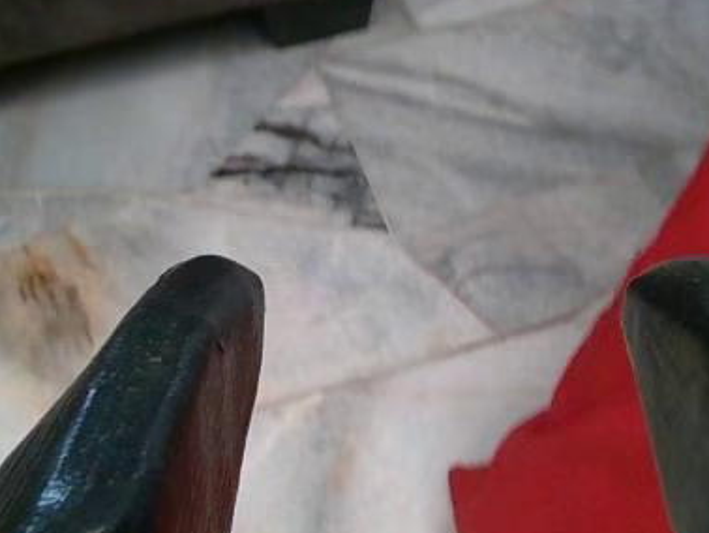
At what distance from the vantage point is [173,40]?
0.907m

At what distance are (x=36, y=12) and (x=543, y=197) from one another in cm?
53.7

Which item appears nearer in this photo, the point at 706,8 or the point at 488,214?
the point at 488,214

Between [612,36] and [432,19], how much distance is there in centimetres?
21.4

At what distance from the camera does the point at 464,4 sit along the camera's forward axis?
0.922m

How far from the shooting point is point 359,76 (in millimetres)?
866

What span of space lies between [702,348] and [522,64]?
2.726 ft

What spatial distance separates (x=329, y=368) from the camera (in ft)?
2.183

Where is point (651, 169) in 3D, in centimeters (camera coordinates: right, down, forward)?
(30.5, -9.9, 76.6)

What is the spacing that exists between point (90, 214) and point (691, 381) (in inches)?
29.91

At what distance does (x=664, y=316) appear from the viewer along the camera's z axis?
0.089 metres

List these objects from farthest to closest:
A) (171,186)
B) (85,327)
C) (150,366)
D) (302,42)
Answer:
(302,42) → (171,186) → (85,327) → (150,366)

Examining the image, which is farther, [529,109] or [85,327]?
[529,109]

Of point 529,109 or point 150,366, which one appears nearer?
point 150,366

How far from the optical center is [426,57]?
2.868 feet

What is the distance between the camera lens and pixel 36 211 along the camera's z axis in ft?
2.567

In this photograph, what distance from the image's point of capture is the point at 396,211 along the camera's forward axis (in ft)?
2.493

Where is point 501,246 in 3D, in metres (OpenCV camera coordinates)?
(0.141, -0.019, 0.726)

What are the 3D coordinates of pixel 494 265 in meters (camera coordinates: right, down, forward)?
(0.132, -0.001, 0.715)

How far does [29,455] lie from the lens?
0.208 feet

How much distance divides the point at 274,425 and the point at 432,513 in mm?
147

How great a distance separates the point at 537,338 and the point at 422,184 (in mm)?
204

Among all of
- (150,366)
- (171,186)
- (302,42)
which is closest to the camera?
(150,366)
